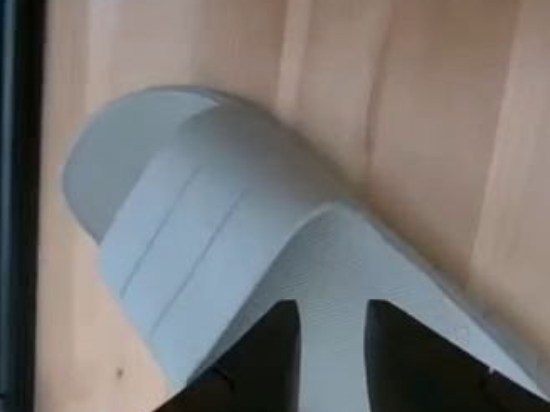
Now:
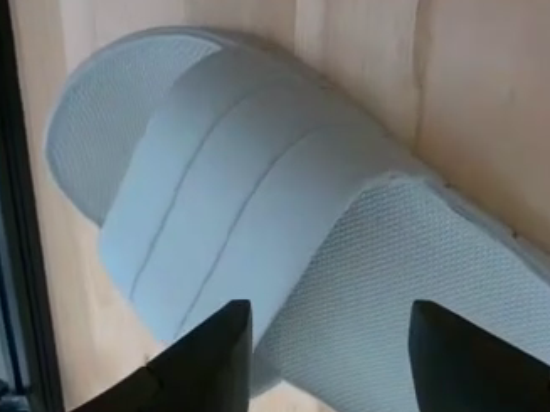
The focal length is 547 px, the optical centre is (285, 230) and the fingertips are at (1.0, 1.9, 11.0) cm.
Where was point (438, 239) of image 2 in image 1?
[371, 266]
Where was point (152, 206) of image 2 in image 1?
[148, 222]
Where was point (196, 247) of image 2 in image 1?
[179, 258]
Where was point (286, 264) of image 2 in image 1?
[245, 277]
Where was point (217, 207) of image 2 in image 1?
[198, 229]
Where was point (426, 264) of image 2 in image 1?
[359, 287]
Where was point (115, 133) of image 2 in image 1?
[122, 165]
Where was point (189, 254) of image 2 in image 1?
[173, 263]
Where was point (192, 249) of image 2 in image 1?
[176, 259]
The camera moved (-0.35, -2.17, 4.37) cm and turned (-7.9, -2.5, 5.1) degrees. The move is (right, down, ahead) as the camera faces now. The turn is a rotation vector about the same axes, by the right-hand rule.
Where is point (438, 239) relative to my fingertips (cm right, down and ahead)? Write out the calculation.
Same point in image 1: (371, 266)
Lens distortion: small
Corrected for the turn = (371, 266) rotated by (7.9, 2.5, -5.1) degrees = (395, 182)
Parallax in y = 182 - 239 = -57 px
Pixels from centre = 182 - 230 = -48 px
Depth = (focal length * move down - pixels from centre * move ahead) / parallax = (547 * (-2.17) - (-48) * 4.37) / (-57) = (-1186.99 - (-209.76)) / (-57) = -977.23 / (-57) = 17.1 cm
Right of the camera = (x - centre x) * depth / focal length = (438 - 285) * 17.1 / 547 = 4.8 cm
Down from the camera = (y - centre y) * depth / focal length = (239 - 230) * 17.1 / 547 = 0.3 cm
From the fingertips = (right, down, depth) - fingertips = (4.8, 0.3, 17.1) - (1.0, 1.9, 11.0) = (3.8, -1.6, 6.1) cm
Between the fingers? no
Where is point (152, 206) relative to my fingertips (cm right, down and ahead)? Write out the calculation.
Same point in image 1: (148, 222)
Lens distortion: small
Corrected for the turn = (148, 222) rotated by (7.9, 2.5, -5.1) degrees = (168, 158)
Parallax in y = 158 - 206 = -48 px
Pixels from centre = 158 - 230 = -72 px
Depth = (focal length * move down - pixels from centre * move ahead) / parallax = (547 * (-2.17) - (-72) * 4.37) / (-48) = (-1186.99 - (-314.64)) / (-48) = -872.35 / (-48) = 18.2 cm
Right of the camera = (x - centre x) * depth / focal length = (152 - 285) * 18.2 / 547 = -4.4 cm
Down from the camera = (y - centre y) * depth / focal length = (206 - 230) * 18.2 / 547 = -0.8 cm
From the fingertips = (right, down, depth) - fingertips = (-4.4, -0.8, 18.2) - (1.0, 1.9, 11.0) = (-5.4, -2.7, 7.2) cm
Between the fingers? no
